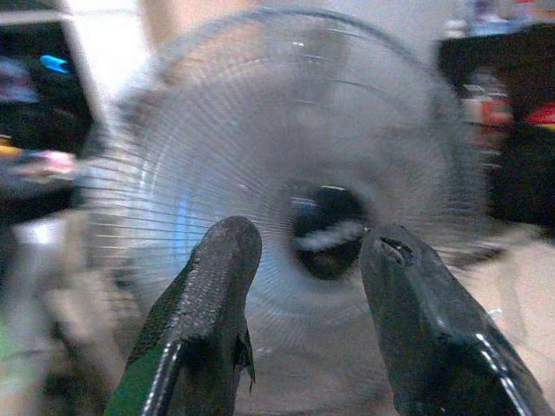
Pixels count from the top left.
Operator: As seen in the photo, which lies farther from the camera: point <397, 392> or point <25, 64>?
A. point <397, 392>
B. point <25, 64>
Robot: B
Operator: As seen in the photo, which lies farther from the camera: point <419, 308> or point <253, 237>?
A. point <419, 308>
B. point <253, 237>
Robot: B
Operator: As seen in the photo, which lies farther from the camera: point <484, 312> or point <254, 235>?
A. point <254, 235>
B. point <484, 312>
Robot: A
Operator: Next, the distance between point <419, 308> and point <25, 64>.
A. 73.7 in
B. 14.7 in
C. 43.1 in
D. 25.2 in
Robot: C
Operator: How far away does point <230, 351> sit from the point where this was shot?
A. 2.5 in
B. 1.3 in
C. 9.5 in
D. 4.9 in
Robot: A
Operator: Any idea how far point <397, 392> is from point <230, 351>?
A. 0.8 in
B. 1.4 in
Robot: B
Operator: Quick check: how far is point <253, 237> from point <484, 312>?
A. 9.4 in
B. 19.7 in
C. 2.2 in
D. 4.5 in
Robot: C
